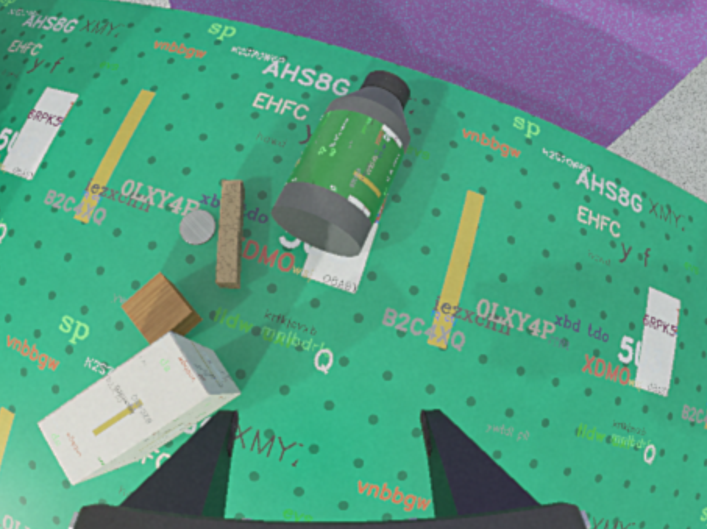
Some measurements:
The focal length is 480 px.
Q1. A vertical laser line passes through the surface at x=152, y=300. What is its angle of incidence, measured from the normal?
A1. 0 degrees

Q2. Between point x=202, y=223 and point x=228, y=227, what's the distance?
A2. 24 mm

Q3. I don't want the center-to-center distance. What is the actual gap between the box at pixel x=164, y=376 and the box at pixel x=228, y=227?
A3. 36 mm

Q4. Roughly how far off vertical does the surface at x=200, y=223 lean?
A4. 90 degrees

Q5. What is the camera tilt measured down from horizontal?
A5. 74 degrees

